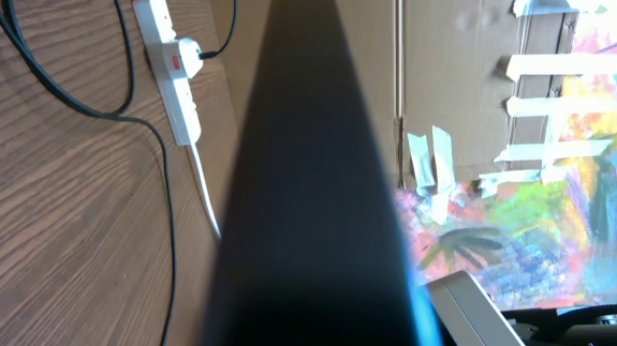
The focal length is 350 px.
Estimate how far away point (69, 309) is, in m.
0.28
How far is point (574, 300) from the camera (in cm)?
126.2
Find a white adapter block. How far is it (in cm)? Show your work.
Pixel: (172, 54)
Edge pixels: (155, 74), (201, 60)
Span in pixels = sqrt((201 - 155)^2 + (74 - 60)^2) = 48 px
Real span: about 6.4 cm
Depth = focal length * real span / span in pixels = 350 * 6.4 / 48 = 46.7 cm
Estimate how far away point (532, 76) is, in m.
0.90
